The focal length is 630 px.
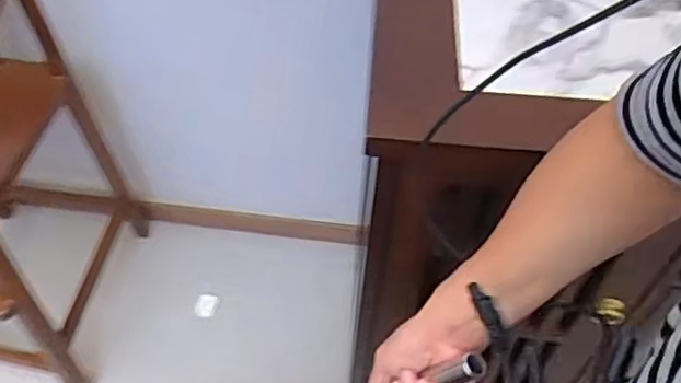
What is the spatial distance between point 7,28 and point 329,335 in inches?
34.78

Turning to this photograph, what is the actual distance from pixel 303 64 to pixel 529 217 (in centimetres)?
72.8

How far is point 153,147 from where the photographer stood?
127.0cm

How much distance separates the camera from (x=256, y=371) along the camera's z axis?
134.6cm

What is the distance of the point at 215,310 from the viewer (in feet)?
4.493

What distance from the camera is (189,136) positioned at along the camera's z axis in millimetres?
1252

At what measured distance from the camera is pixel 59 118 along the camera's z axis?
1.322 metres

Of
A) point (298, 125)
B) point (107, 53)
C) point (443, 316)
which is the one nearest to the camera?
point (443, 316)

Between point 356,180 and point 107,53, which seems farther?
point 356,180

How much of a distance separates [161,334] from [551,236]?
1.047 metres

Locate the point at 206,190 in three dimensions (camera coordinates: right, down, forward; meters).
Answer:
(-0.307, -0.001, 1.401)

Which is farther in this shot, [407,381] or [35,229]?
[35,229]

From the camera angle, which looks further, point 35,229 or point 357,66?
point 35,229

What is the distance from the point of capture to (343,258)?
1.479 metres

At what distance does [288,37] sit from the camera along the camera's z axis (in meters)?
1.065

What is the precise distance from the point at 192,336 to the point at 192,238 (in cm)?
23.1

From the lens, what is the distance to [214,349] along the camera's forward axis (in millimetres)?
1341

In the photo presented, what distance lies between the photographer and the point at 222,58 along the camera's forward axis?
3.594 ft

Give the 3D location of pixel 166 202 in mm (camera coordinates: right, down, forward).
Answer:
(-403, 27, 1419)

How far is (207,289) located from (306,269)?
226 millimetres

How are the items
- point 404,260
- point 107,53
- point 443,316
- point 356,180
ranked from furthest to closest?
1. point 356,180
2. point 107,53
3. point 404,260
4. point 443,316

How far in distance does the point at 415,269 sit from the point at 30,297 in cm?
63.5

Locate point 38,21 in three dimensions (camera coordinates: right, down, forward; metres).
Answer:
(-0.485, -0.271, 0.930)
